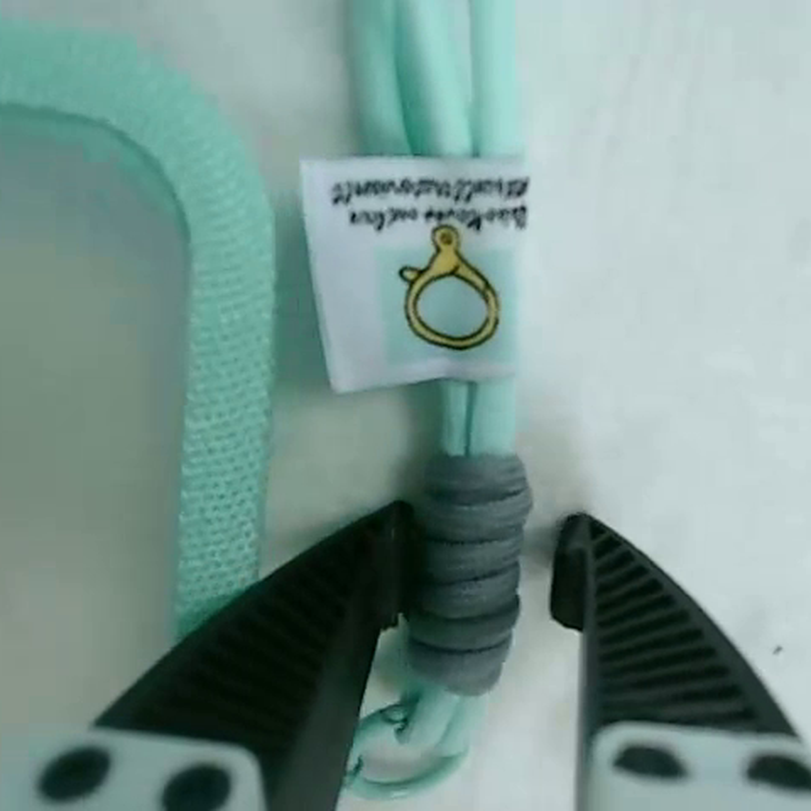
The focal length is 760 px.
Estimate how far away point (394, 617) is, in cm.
12.1
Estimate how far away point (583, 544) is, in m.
0.116
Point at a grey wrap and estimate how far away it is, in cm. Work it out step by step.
Position in the image: (473, 507)
Edges: (460, 693), (478, 457)
Span in pixels = √((478 − 460)² + (693 − 457)²) = 237 px
True span ≈ 3.7 cm
Depth = focal length × true span / span in pixels = 760 × 3.7 / 237 = 11.9 cm
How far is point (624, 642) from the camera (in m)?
0.095
